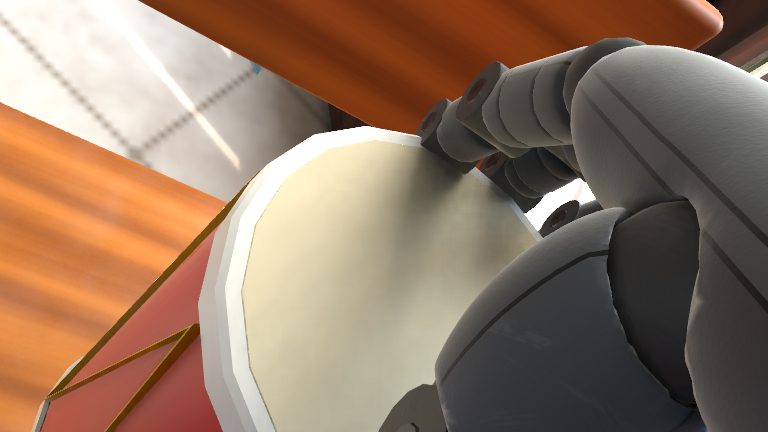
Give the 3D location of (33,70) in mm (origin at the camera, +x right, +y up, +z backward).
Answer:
(-510, 212, -1058)

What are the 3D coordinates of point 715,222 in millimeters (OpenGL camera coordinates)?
(36, -1, -78)

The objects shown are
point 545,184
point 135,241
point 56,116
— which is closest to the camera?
point 545,184

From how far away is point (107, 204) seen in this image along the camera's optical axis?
55.2 centimetres

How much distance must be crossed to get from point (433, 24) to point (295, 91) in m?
0.967

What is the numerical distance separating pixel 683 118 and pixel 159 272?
507 millimetres

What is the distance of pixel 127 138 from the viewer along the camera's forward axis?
1098 millimetres

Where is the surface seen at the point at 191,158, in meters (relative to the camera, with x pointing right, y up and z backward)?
(-0.303, 0.091, -1.147)

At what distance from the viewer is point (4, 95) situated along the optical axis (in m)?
1.018

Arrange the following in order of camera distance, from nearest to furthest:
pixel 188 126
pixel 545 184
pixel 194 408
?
pixel 194 408
pixel 545 184
pixel 188 126

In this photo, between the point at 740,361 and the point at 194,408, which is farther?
the point at 194,408

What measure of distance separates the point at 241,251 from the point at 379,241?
0.119 ft

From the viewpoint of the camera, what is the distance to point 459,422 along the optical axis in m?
0.096

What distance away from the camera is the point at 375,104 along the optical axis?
449 mm

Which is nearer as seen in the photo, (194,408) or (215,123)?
(194,408)

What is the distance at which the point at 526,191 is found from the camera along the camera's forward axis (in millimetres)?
204

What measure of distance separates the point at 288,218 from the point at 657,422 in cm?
9.6

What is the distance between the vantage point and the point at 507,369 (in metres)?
0.090

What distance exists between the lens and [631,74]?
0.365 ft

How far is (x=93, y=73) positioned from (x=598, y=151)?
3.706ft

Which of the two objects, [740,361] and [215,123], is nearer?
[740,361]

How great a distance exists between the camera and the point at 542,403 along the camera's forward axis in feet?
0.287

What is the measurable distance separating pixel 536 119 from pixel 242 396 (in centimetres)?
8.0
